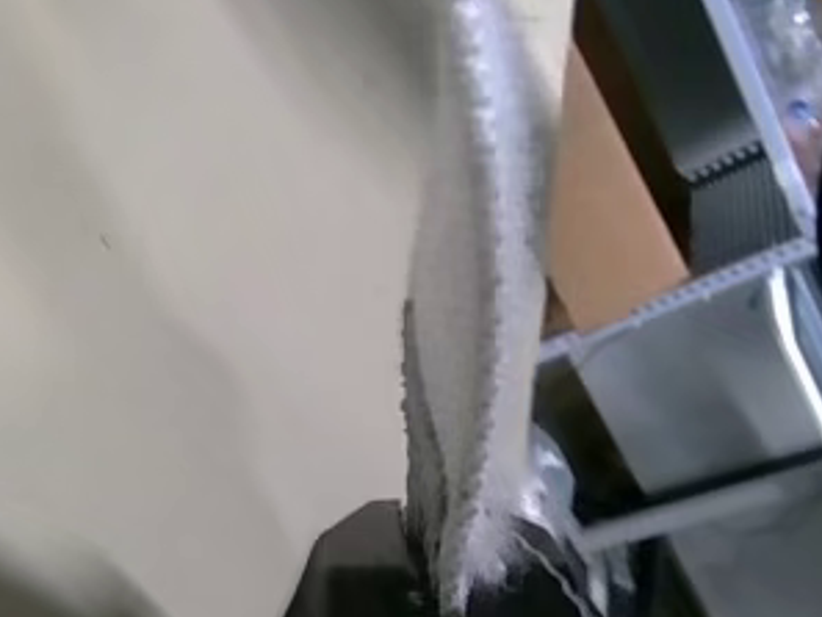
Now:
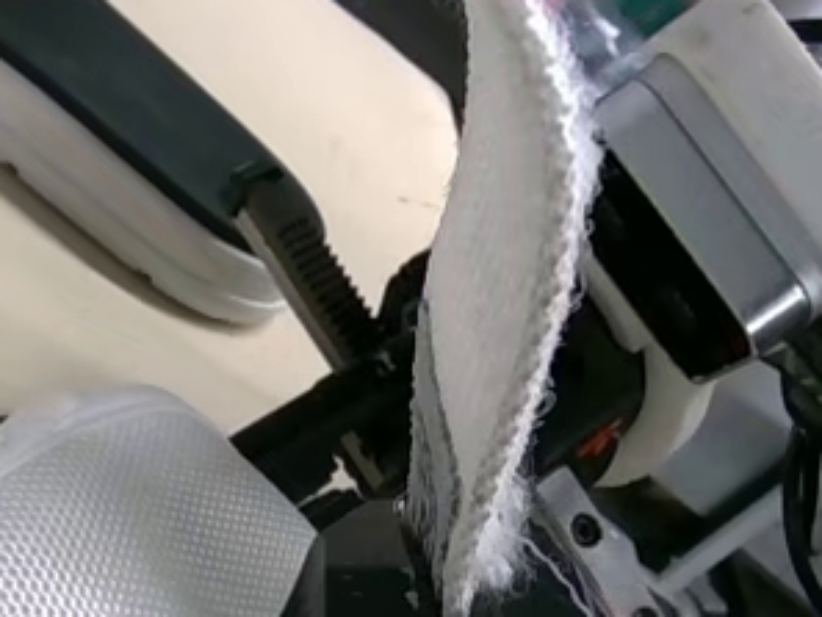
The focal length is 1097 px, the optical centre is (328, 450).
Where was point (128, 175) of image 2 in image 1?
out of view
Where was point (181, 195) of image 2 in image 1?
out of view
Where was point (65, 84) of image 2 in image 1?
out of view
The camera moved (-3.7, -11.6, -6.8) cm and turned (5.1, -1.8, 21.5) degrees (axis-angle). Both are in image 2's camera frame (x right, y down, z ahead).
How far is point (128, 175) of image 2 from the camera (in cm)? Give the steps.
Same point in image 1: out of view, so can't triangulate
Estimated depth ~ 29.4 cm
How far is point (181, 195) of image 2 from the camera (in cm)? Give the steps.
Same point in image 1: out of view, so can't triangulate
Estimated depth ~ 29.8 cm
